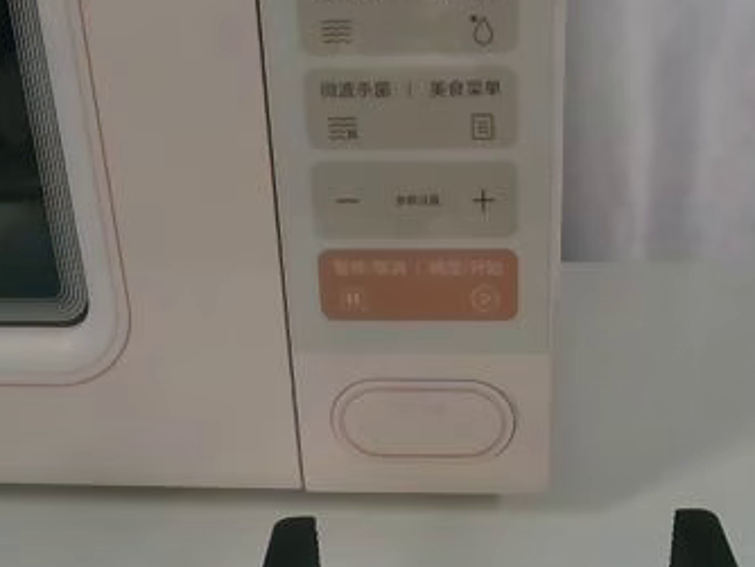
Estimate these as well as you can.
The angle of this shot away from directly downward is 65 degrees.
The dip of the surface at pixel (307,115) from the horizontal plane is 88 degrees.
